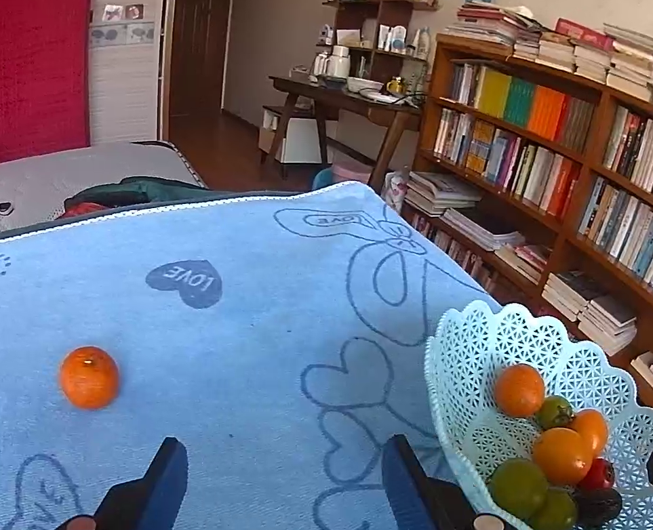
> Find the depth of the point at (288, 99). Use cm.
~264.7 centimeters
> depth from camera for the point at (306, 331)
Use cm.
~31.7 centimeters
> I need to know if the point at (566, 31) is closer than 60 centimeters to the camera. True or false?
false
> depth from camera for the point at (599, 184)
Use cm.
~117.9 centimeters
